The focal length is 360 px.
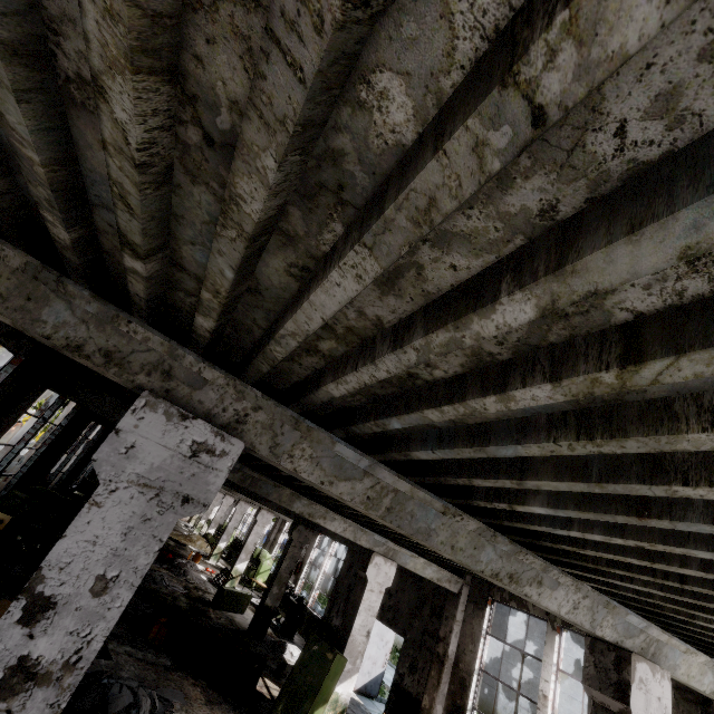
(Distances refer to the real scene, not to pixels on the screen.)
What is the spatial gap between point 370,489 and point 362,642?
772 centimetres

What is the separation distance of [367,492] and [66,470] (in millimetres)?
17915

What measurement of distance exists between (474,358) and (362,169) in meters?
1.15

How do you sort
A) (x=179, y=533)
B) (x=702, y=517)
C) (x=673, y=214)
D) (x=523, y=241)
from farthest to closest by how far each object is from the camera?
(x=179, y=533)
(x=702, y=517)
(x=523, y=241)
(x=673, y=214)

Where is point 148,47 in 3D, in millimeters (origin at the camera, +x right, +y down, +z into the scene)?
(-651, -968, 1116)

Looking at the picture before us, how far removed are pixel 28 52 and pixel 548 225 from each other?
79.9 inches

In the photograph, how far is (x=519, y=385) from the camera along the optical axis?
1741 millimetres

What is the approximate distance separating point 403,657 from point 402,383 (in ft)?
40.3

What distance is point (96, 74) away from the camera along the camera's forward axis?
120cm

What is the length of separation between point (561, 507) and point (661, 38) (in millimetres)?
3005

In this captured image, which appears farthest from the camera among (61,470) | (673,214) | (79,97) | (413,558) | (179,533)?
(179,533)

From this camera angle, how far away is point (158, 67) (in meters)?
1.20

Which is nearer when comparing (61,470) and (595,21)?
(595,21)

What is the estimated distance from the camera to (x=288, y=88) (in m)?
0.99

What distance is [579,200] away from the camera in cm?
109

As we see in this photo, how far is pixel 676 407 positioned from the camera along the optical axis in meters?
1.58

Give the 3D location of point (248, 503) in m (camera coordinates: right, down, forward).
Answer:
(-7.51, 10.13, 24.64)

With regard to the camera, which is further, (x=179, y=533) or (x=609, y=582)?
(x=179, y=533)

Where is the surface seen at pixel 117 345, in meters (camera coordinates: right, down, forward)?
(-1.76, -0.09, 2.62)

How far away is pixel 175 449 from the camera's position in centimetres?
257

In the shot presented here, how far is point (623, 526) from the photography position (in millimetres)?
2896

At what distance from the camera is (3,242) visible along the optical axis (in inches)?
93.0

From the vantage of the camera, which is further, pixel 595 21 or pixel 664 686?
pixel 664 686
